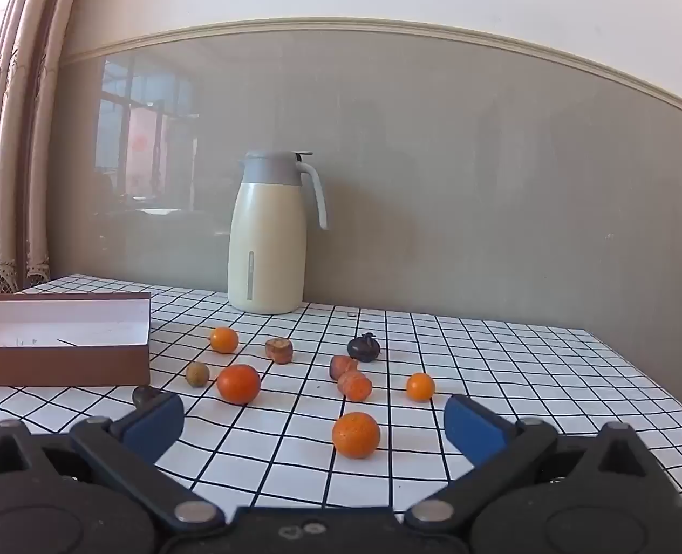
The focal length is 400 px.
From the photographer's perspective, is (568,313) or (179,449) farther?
(568,313)

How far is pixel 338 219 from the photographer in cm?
76.8

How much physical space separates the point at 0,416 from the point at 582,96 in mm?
1072

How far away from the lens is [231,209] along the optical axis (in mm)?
785

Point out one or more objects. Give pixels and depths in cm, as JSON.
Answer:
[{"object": "table", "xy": [515, 367], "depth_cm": 53.4}]

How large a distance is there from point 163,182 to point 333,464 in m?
0.71

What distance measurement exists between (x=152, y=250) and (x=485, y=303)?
2.333 ft

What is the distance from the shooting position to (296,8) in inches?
27.88

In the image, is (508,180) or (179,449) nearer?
(179,449)

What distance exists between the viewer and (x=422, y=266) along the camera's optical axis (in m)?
0.77

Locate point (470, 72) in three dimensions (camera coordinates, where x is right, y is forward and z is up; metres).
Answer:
(0.261, 0.698, 0.408)

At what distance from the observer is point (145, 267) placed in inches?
32.26

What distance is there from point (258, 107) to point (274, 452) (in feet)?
2.18

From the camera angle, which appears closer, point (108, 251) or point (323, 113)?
point (323, 113)

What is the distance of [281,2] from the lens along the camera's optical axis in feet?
2.32

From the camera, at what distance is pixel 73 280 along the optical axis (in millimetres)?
764

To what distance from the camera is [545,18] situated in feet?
2.17

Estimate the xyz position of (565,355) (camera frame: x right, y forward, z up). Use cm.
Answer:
(38.1, 59.3, -12.5)
